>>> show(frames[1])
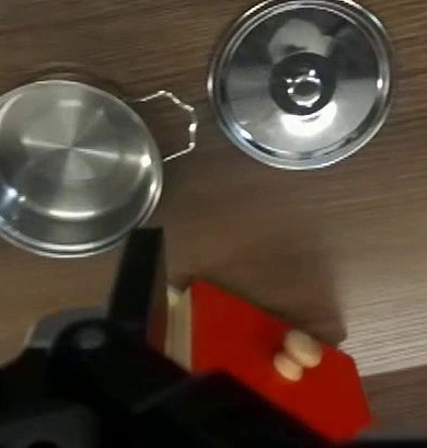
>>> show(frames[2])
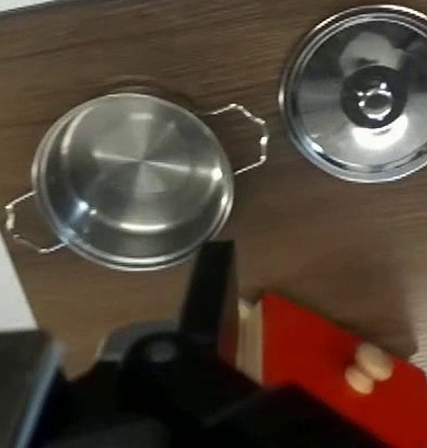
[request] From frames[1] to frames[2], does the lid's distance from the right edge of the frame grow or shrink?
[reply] shrink
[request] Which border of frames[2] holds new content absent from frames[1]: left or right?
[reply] left
